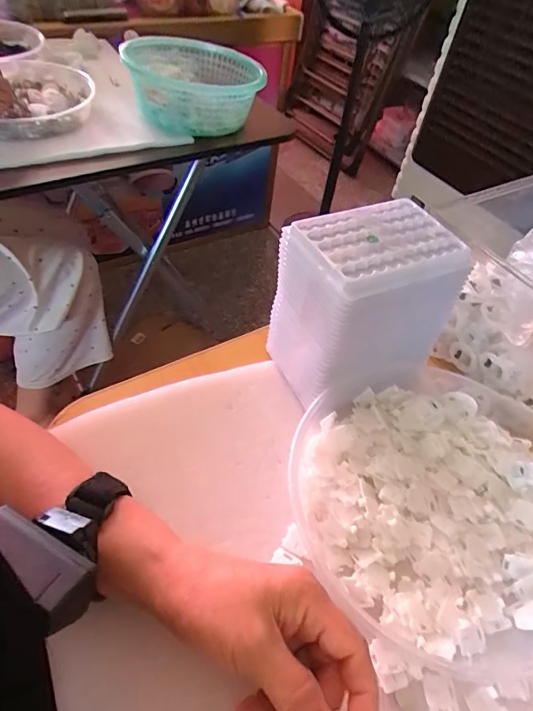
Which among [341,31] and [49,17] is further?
[341,31]

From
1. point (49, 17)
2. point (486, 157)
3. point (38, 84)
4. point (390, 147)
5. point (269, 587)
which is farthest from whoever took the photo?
point (390, 147)

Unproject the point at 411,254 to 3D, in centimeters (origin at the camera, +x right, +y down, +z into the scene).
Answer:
(10.9, -7.6, 33.4)

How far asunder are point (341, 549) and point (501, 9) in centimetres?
125.5

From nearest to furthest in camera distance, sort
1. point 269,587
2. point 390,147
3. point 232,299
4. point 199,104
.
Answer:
point 269,587 < point 199,104 < point 232,299 < point 390,147

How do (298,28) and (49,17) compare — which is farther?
(298,28)

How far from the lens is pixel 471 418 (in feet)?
1.287

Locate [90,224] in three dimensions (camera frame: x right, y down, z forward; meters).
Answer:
(-0.556, -0.414, 1.402)

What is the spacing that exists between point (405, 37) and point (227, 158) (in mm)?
891

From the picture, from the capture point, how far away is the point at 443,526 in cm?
33.9

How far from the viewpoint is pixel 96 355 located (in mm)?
1061

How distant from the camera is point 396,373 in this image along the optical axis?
1.371ft

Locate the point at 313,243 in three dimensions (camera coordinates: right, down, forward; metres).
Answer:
(0.035, -0.084, 0.334)

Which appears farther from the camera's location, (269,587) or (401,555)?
(401,555)

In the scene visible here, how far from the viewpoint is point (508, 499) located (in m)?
0.354

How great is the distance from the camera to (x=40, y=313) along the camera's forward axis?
86.3cm

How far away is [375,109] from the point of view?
189.3cm

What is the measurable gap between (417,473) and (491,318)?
6.51 inches

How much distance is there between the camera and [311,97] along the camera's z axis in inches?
81.43

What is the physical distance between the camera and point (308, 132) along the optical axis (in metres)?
1.765

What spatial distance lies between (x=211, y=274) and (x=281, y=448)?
4.287ft

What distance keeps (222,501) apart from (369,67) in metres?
1.918

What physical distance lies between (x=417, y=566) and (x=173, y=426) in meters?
0.215
